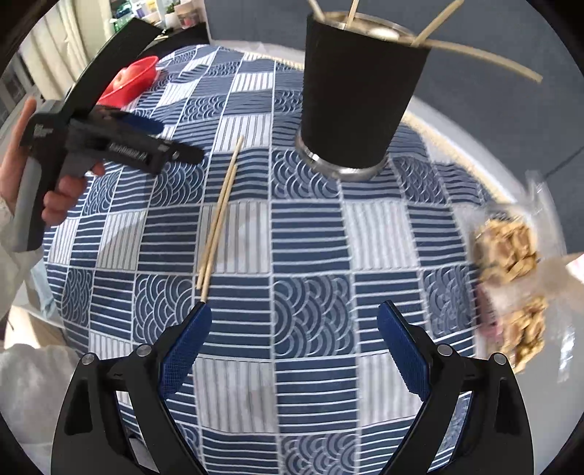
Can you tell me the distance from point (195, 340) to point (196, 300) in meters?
0.103

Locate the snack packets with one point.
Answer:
[510,277]

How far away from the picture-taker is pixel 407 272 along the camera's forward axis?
196 millimetres

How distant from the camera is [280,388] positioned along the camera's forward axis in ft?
0.526

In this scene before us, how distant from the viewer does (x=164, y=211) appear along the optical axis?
220mm

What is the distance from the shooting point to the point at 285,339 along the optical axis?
17.6 cm

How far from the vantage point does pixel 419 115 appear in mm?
298

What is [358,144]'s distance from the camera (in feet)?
0.633

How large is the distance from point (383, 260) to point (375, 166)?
0.107 m

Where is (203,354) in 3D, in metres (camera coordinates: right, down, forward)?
(-0.078, 0.098, 0.170)

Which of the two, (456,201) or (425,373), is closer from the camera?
(425,373)

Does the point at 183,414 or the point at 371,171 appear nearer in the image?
the point at 183,414

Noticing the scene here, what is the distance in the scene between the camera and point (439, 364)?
61mm

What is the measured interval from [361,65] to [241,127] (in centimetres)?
19.2

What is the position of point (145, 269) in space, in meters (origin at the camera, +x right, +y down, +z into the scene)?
(-0.152, 0.027, 0.197)

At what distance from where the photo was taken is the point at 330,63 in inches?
5.00

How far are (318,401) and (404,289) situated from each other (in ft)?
0.420

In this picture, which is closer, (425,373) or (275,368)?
(425,373)
